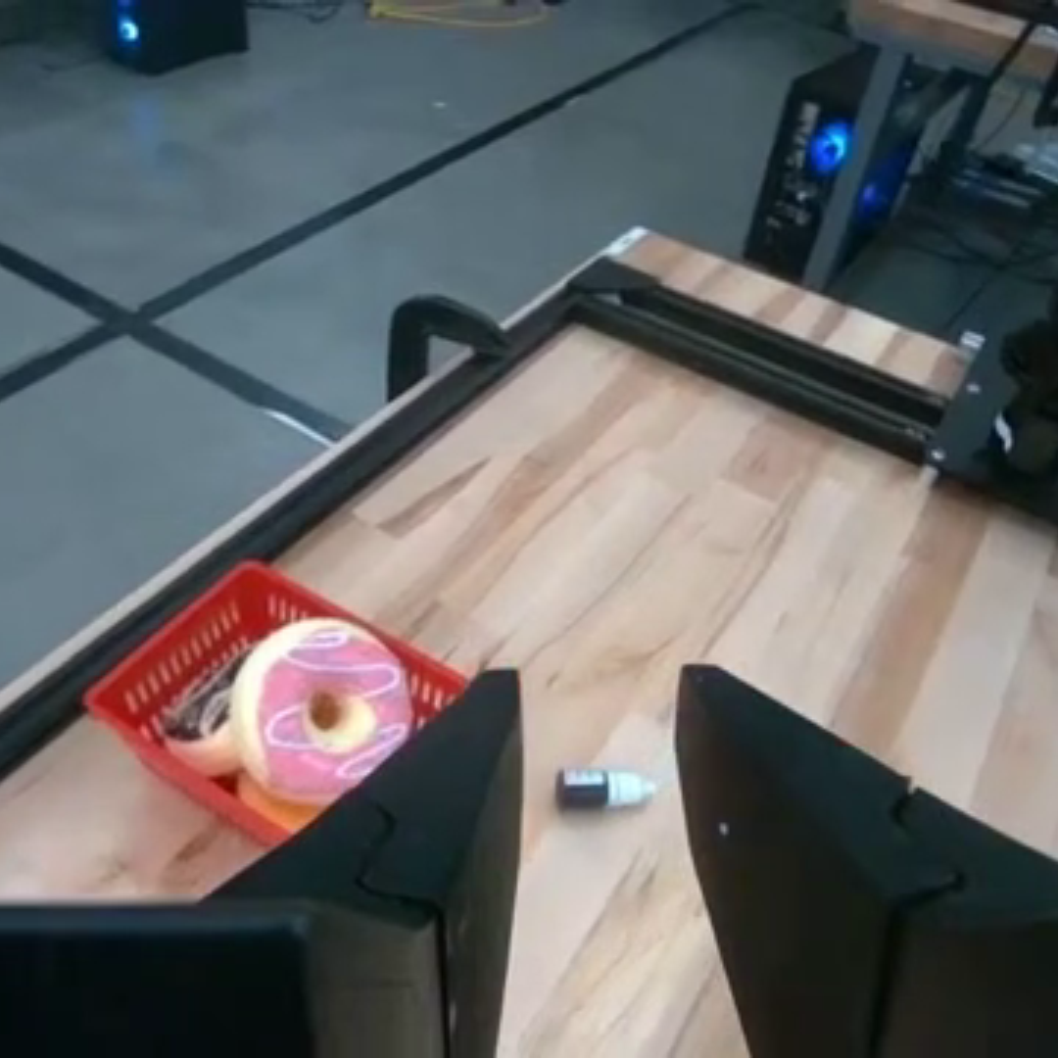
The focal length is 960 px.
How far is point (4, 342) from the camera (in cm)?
215.4
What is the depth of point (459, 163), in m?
3.138
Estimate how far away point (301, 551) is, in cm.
59.0
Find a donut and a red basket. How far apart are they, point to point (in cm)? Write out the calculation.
Donut: at (318, 695), depth ≈ 42.0 cm
Red basket: at (260, 601), depth ≈ 49.7 cm
Offset in the image plane ≈ 6.0 cm
Depth offset = 49.7 − 42.0 = 7.7 cm
Total distance = √(offset in the image plane² + depth offset²) = √(6.0² + 7.7²) = 9.8 cm
